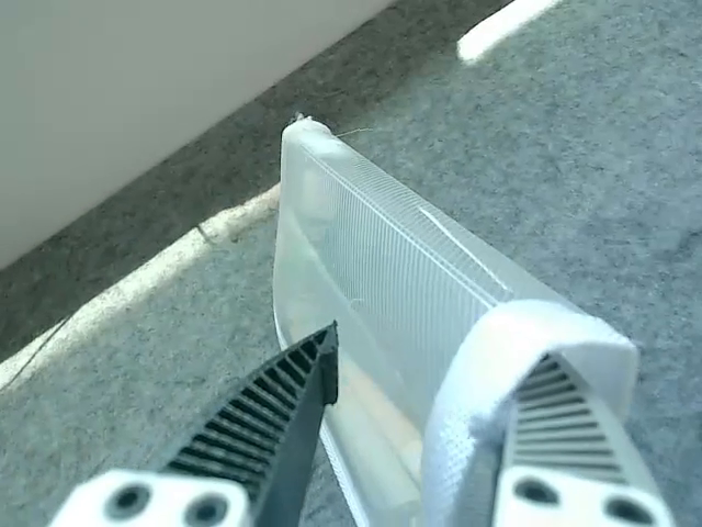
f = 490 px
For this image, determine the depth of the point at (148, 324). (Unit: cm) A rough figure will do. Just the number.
34
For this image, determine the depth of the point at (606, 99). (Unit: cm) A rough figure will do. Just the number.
34
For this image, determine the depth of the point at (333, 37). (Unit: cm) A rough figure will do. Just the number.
47
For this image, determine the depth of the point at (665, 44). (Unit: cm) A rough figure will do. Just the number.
36
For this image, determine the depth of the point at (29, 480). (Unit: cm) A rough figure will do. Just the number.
30
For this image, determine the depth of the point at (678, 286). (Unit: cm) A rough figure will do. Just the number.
26
